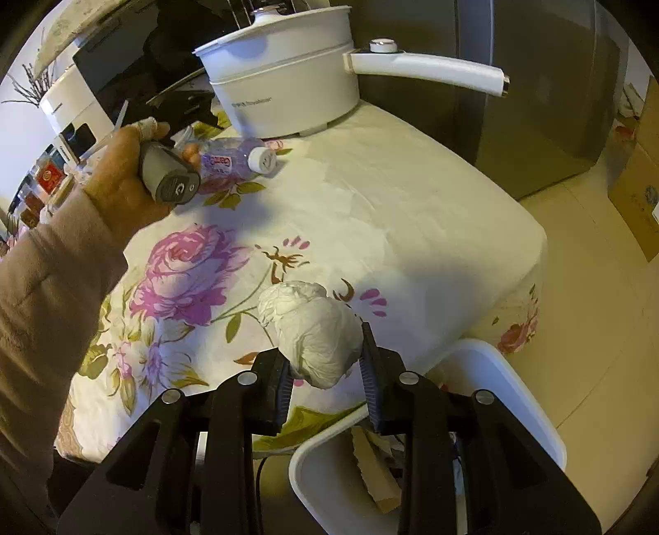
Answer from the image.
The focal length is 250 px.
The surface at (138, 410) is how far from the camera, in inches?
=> Looks like 6.7 in.
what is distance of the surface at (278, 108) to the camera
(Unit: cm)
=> 27.1 cm.
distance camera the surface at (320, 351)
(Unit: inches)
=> About 3.8 in.
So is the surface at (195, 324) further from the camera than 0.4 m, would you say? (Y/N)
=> N.
